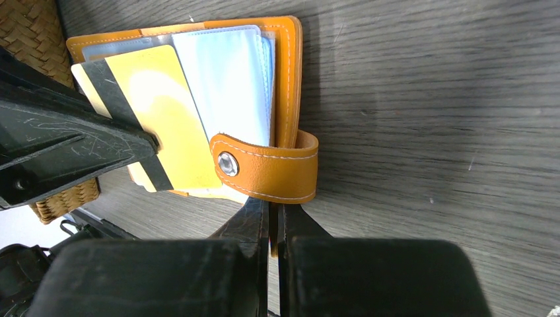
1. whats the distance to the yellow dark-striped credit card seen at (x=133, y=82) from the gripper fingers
about 9.1cm
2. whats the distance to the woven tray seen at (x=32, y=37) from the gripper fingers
about 20.8cm
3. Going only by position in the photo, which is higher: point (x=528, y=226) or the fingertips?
the fingertips
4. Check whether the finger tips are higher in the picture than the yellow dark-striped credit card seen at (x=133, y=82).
no
